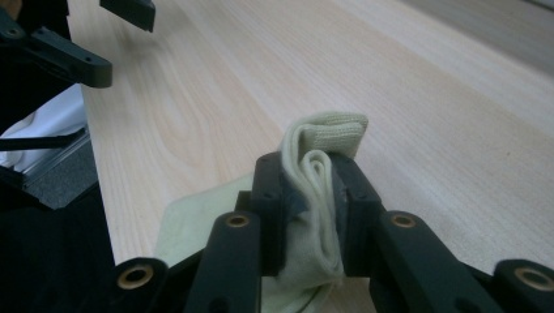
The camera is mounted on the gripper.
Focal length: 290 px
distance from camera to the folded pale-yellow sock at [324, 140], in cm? 9.1 cm
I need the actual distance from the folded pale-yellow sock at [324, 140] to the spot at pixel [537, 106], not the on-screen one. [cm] 9.8 cm
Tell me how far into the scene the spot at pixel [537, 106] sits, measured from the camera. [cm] 11.7 cm
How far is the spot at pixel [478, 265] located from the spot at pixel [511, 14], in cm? 12.4 cm
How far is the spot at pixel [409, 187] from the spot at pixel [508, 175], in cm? 3.6 cm
